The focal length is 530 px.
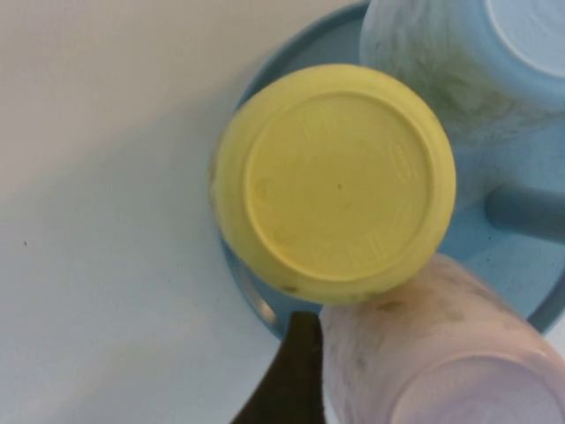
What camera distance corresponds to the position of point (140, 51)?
0.910 feet

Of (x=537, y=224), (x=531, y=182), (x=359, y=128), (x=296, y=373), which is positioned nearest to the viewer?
(x=296, y=373)

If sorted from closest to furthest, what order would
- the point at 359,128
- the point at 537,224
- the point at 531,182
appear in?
the point at 359,128 → the point at 537,224 → the point at 531,182

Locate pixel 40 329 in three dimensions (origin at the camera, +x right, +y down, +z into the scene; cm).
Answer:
(-13.0, 6.0, 29.2)

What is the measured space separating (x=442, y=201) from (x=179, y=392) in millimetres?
209

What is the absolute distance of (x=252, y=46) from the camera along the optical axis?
274 millimetres

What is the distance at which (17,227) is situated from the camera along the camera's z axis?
0.29m

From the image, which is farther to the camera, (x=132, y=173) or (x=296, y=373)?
(x=132, y=173)

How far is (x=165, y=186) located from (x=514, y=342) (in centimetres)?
19.4

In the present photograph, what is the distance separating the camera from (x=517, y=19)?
0.426ft

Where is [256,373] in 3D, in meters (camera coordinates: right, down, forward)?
(-0.012, 0.083, 0.287)

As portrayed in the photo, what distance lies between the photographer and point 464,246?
0.896 ft

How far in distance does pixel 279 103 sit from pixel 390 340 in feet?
0.24

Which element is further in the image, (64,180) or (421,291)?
(64,180)

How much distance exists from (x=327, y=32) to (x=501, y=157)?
0.11 m

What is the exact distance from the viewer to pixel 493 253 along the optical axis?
0.897ft

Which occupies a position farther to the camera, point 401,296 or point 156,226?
point 156,226

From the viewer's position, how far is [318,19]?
0.876 ft

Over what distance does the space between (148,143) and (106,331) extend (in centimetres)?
10.4

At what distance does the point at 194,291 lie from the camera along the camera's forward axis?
0.28 metres

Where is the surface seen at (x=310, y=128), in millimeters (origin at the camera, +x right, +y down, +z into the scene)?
(7, -22, 129)

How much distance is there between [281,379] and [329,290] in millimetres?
51

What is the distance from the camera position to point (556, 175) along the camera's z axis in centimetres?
26.9
